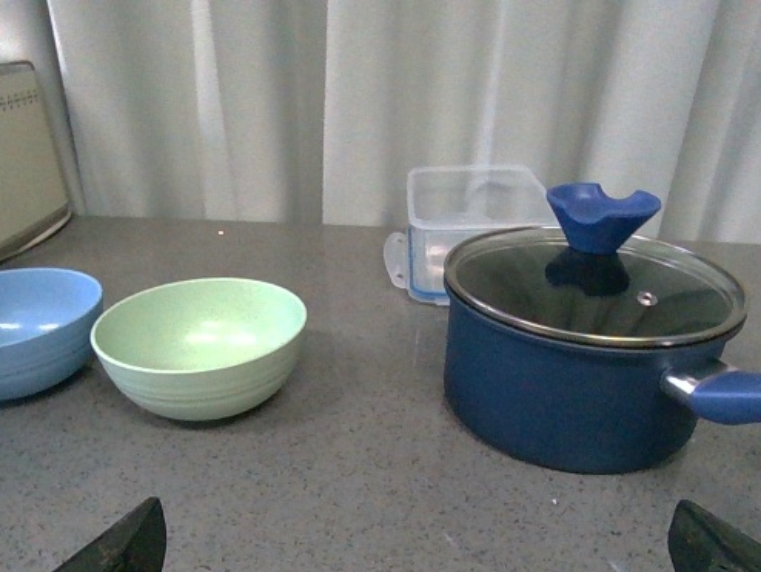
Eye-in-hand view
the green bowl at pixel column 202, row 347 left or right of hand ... Left.
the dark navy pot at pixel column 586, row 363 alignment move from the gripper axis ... Right by 10.6cm / down by 7.6cm.
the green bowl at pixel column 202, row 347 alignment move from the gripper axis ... Left by 11.9cm / down by 13.3cm.
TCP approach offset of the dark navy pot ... 19.1cm.
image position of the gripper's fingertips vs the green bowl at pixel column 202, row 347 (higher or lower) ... Lower.
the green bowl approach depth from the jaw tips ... 31.7cm.
